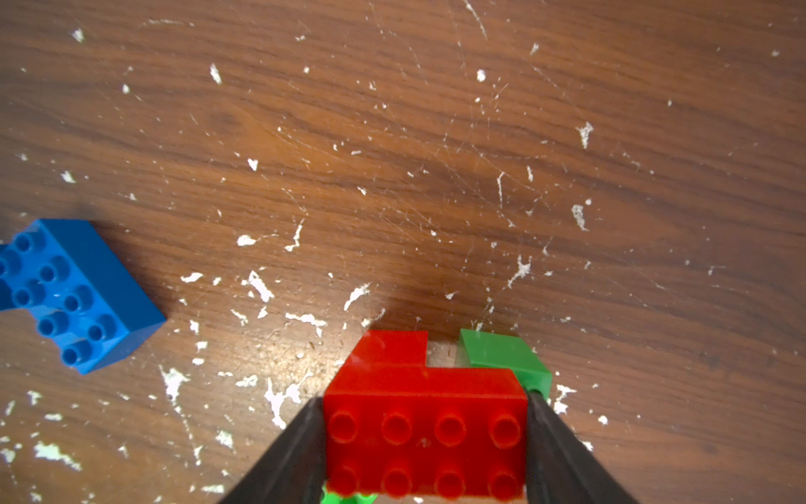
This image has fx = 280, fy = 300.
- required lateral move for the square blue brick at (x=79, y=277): left
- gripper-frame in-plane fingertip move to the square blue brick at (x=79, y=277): 0.158 m left and 0.020 m up
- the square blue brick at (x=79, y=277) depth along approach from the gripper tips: 0.049 m
